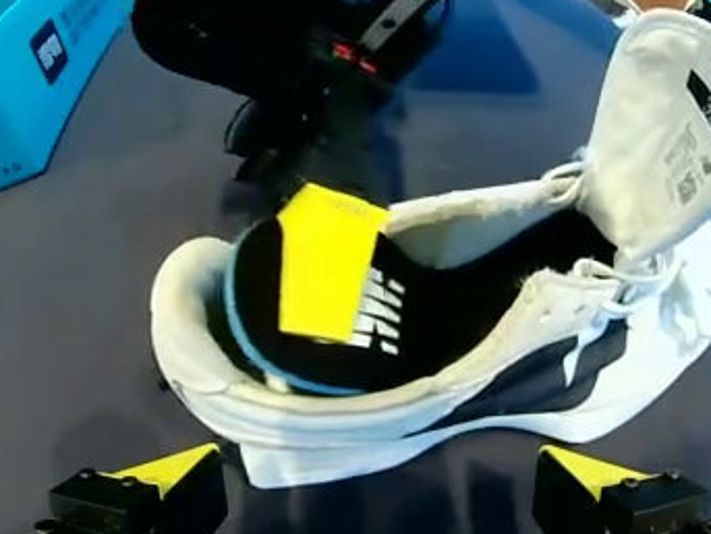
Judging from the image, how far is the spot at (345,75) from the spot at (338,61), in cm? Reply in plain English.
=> approx 0.6 cm
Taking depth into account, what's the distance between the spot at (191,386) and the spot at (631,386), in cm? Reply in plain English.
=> Straight line: 18.6 cm.
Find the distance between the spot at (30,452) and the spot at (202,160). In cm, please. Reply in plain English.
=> Estimated: 23.0 cm.
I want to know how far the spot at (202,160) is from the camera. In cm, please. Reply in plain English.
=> Somewhere near 30.1 cm.
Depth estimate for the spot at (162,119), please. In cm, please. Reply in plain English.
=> 33.4 cm.
